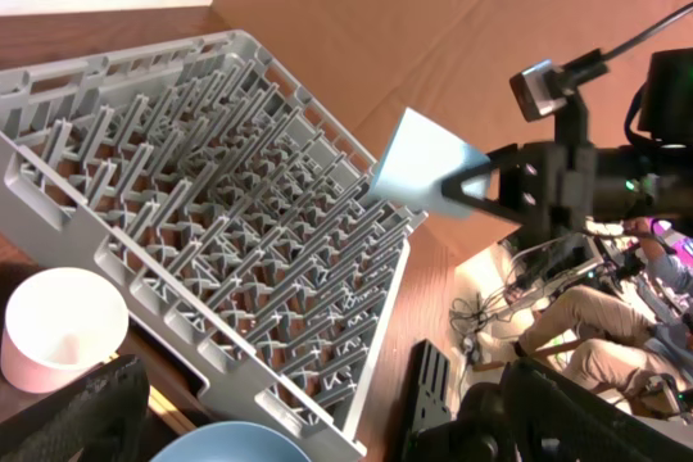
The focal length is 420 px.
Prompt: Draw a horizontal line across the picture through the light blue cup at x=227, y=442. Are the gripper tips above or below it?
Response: above

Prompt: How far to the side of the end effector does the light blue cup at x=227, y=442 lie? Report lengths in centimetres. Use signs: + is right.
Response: -8.8

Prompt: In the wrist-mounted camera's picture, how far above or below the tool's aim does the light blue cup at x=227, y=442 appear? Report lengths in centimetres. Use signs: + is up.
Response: -25.0

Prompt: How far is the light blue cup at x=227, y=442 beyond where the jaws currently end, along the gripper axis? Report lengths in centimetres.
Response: 17.2

